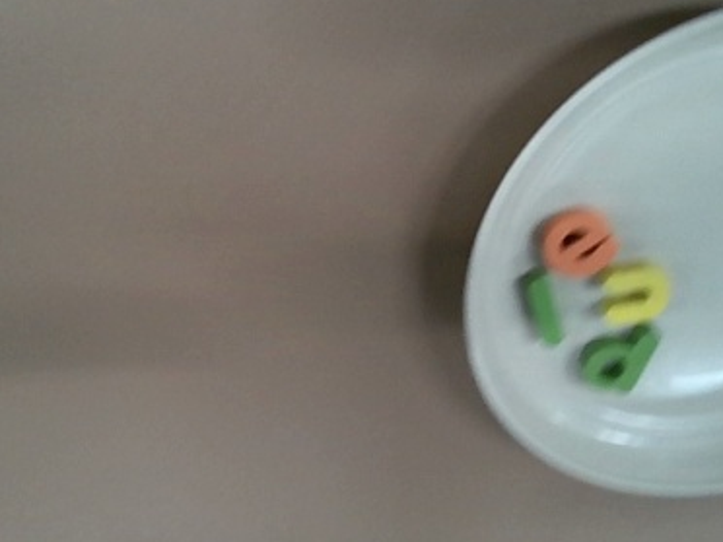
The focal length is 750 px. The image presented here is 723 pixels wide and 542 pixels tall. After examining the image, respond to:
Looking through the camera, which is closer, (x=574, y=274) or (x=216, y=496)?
(x=574, y=274)

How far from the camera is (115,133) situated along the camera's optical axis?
0.868 feet

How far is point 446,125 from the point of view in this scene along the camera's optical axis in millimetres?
268

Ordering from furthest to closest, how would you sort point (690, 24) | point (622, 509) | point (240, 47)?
point (622, 509), point (240, 47), point (690, 24)

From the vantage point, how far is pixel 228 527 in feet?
1.159

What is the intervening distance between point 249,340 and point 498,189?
11.5 centimetres

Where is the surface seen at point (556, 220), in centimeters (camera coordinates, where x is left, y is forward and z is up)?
(-7.1, 27.8, 1.8)

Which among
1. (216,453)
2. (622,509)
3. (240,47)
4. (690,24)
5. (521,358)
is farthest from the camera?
(622,509)

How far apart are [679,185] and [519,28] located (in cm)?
8.3

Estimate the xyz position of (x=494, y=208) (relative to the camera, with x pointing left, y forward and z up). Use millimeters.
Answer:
(-45, 256, 21)

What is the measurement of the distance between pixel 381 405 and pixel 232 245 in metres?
0.096

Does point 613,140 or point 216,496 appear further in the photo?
point 216,496

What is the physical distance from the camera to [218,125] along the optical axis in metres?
0.265

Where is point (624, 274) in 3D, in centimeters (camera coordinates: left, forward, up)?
(-9.9, 28.7, -0.2)

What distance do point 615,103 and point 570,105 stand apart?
0.029 m

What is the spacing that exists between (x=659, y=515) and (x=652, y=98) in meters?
0.205

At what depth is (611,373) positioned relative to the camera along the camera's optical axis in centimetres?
31.2

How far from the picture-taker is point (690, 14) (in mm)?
254

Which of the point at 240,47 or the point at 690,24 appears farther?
the point at 240,47

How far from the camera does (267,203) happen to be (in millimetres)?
279

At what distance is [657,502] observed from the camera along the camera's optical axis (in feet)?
1.160

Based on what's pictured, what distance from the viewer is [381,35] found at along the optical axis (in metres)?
0.253

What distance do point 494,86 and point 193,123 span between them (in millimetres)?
105
